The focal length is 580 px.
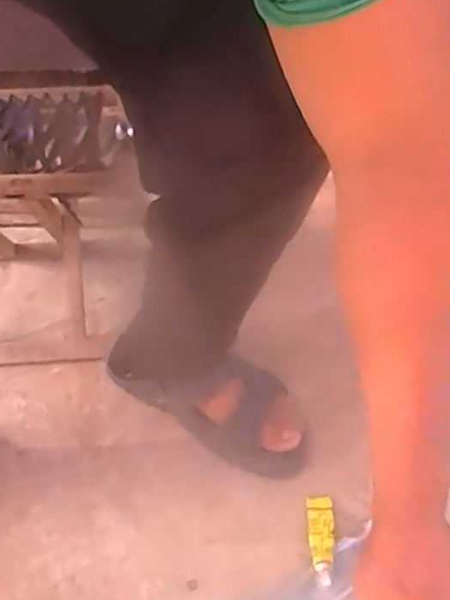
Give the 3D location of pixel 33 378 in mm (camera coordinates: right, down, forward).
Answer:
(-268, 109, 795)

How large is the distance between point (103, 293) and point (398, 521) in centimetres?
61.1

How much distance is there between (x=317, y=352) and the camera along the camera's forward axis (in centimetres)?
85.5

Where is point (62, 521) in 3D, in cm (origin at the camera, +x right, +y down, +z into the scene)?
(-18.4, 25.0, 65.6)

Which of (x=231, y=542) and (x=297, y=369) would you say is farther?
(x=297, y=369)

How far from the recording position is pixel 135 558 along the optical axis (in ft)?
2.068

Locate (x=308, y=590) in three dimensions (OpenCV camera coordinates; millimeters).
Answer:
(85, 297, 621)

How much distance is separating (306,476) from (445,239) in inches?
18.55

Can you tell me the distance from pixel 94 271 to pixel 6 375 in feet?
0.684

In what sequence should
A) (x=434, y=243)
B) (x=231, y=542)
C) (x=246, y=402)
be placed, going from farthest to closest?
(x=246, y=402) > (x=231, y=542) > (x=434, y=243)

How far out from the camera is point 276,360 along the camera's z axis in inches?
33.61

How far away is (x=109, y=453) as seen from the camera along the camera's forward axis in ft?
2.360

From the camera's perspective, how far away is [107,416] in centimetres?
75.4

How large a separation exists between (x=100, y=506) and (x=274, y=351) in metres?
0.335

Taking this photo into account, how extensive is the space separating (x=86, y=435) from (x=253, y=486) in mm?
219

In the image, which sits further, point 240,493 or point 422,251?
point 240,493

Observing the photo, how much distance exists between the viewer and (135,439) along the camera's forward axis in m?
0.729

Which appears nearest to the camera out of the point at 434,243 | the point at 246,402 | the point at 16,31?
the point at 434,243

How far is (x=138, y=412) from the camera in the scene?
0.755 meters

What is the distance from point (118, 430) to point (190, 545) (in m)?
0.172

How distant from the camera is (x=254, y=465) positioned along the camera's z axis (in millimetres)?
710

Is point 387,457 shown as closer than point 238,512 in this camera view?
Yes

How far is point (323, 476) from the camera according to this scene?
0.704 metres
